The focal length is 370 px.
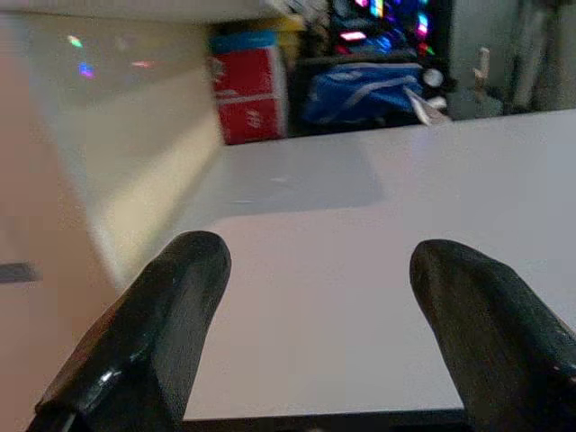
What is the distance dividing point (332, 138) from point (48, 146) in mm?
598

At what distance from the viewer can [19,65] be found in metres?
0.293

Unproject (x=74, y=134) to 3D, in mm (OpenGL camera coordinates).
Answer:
(-208, 78, -348)

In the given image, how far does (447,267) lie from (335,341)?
232mm

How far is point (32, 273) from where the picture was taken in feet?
1.313

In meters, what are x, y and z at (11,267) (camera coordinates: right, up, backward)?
(-0.308, -0.056, -0.400)

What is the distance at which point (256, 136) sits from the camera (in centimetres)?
88.4

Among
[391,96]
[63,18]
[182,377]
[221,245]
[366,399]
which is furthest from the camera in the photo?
[391,96]

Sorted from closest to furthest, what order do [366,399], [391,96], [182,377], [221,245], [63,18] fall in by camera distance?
[182,377] < [221,245] < [366,399] < [63,18] < [391,96]

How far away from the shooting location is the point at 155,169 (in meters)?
0.518

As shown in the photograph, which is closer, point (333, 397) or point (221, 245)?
point (221, 245)

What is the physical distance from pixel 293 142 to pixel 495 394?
2.561 ft

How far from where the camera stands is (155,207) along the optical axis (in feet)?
1.658

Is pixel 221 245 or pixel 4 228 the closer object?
pixel 221 245

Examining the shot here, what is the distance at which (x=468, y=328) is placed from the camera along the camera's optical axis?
7.6 cm

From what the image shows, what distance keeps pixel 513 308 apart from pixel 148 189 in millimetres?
486

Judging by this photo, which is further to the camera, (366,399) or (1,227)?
(1,227)

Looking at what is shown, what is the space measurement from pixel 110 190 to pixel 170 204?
0.159 metres

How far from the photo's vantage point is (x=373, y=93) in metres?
0.871

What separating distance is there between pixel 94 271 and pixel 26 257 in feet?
0.242

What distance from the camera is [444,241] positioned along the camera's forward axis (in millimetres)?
97

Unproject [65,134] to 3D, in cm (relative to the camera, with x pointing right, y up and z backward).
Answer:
(-20.9, 7.6, -33.6)

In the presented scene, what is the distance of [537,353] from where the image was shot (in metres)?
0.058
